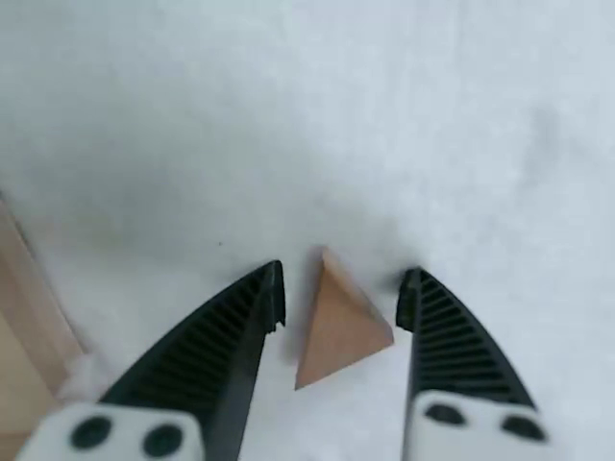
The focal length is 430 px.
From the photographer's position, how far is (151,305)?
0.13 metres

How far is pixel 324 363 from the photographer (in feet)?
0.43

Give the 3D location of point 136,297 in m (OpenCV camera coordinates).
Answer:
(-0.054, 0.020, 0.129)

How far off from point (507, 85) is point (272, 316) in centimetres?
8.0

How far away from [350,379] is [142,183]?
8.6cm

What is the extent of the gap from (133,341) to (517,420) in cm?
11.1

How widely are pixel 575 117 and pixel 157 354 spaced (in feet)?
0.35

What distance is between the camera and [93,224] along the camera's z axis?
0.391ft

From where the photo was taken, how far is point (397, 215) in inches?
4.46

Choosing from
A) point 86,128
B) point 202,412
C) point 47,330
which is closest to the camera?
point 202,412

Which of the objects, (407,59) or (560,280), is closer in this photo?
(407,59)

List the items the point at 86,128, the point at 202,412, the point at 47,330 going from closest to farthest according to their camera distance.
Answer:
the point at 202,412 < the point at 86,128 < the point at 47,330

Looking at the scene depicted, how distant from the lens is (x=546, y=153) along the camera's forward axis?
0.339ft

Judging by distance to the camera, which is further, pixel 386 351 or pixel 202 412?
pixel 386 351

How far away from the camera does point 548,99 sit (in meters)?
0.10

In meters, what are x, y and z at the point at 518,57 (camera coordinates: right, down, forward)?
(0.043, -0.038, 0.094)

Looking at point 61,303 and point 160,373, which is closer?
point 160,373

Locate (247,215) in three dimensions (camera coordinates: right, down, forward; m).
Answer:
(-0.019, -0.004, 0.115)

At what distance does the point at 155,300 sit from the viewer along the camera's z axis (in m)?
0.13

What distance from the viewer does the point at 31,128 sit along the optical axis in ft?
0.35

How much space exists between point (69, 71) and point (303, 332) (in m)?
0.09

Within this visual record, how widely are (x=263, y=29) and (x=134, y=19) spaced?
29 millimetres

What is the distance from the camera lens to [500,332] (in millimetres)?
127
